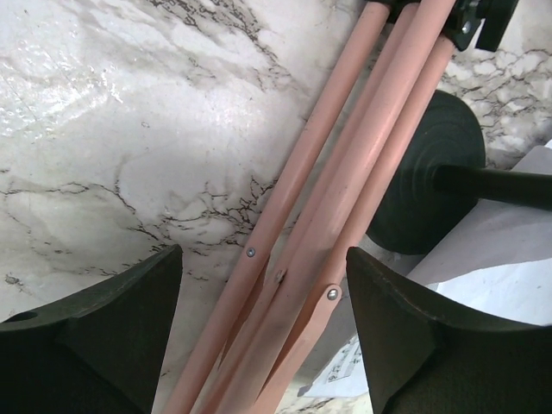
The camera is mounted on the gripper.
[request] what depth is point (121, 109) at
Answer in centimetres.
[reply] Depth: 14.7cm.
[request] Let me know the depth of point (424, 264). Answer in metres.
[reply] Looks like 0.182m.
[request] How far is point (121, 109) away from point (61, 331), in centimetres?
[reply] They're about 10.9cm apart.
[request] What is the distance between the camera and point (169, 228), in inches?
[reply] It's about 6.6in away.
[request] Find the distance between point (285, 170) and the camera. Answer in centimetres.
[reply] Roughly 17.8cm from the viewpoint.
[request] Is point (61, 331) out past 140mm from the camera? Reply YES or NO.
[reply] NO.
